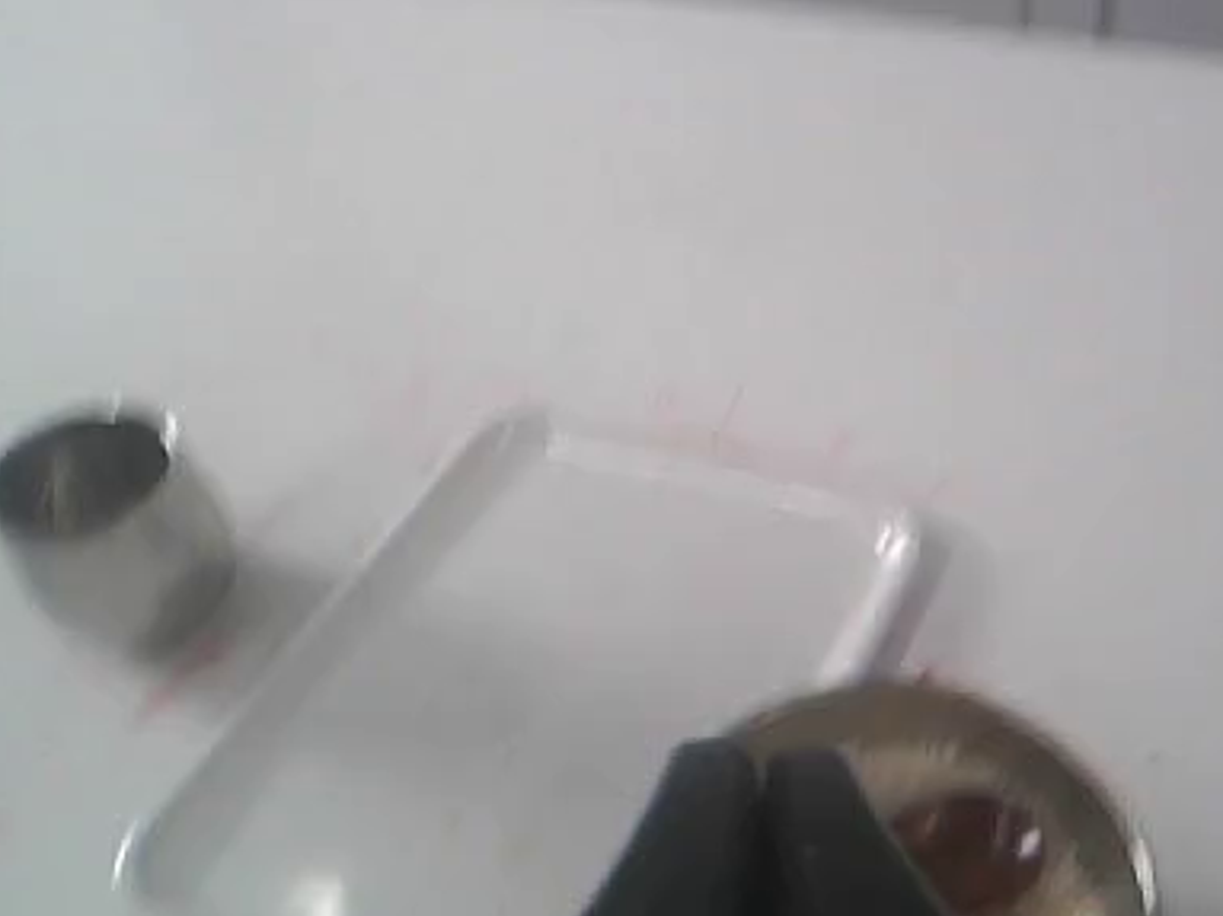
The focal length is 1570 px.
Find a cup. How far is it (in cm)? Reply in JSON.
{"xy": [113, 518], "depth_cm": 55.4}
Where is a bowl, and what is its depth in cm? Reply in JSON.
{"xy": [1106, 866], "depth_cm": 44.4}
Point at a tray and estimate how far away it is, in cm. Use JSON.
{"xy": [509, 716], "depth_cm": 56.1}
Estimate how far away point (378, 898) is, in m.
0.510
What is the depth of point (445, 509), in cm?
64.1
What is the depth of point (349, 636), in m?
0.593
